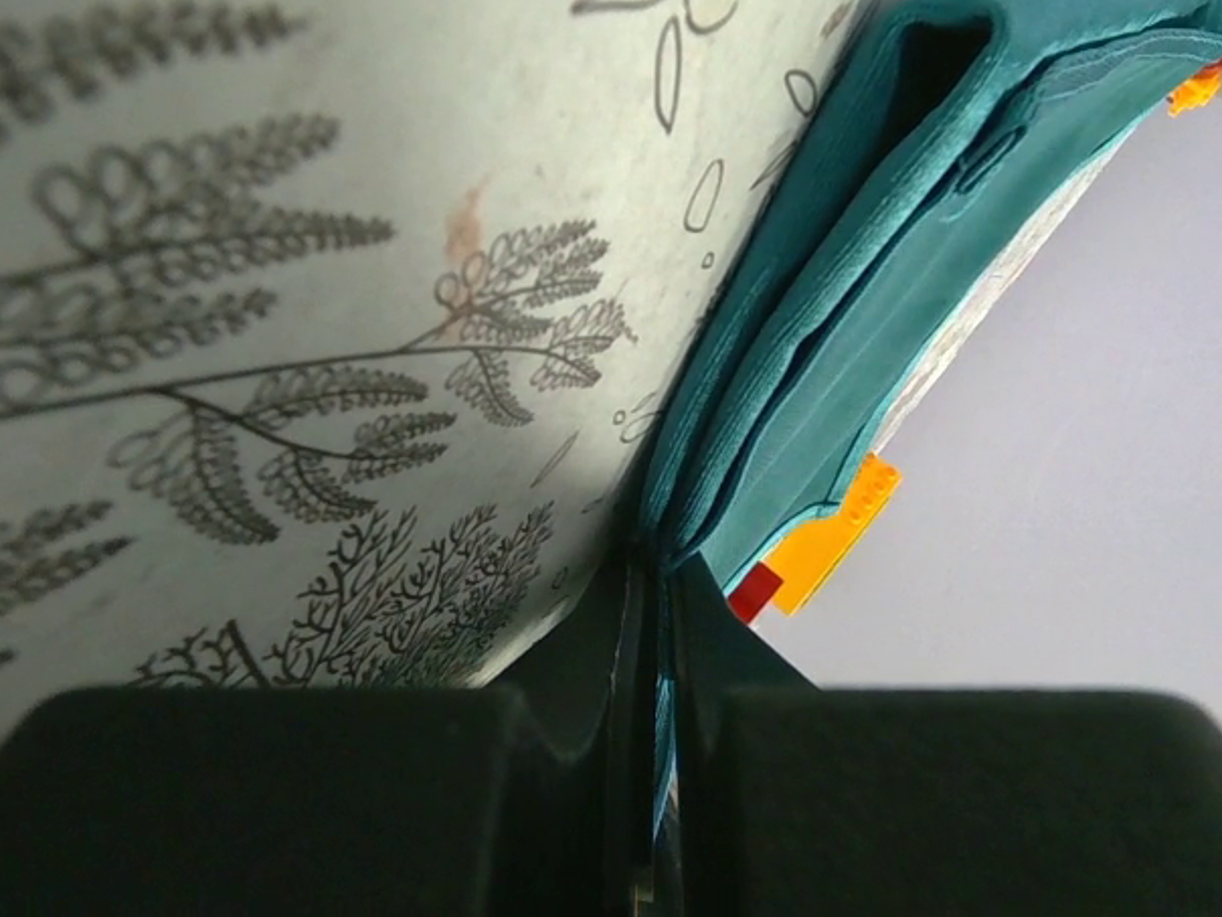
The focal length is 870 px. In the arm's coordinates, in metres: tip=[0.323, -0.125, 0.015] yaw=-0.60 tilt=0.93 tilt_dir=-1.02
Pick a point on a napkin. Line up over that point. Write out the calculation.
Napkin: pixel (864, 249)
Spot straight below the gripper: (658, 549)
Error right in the image: about 0.033 m
Error up in the image: about 0.059 m
Image right, in the arm's axes = (cos(yaw), sin(yaw)) = (cos(-0.60), sin(-0.60)) = (0.825, -0.565)
Image up, in the arm's axes = (-sin(yaw), cos(yaw)) = (0.565, 0.825)
Move = error right * image right + error up * image up = 0.033 * (0.825, -0.565) + 0.059 * (0.565, 0.825) = (0.061, 0.030) m
Target = tip + move = (0.323, -0.125) + (0.061, 0.030) = (0.384, -0.095) m
Length of the move = sqrt(0.061^2 + 0.030^2) = 0.068 m
Lined up to begin with (within 0.02 m)? 0.068 >= 0.02, so no
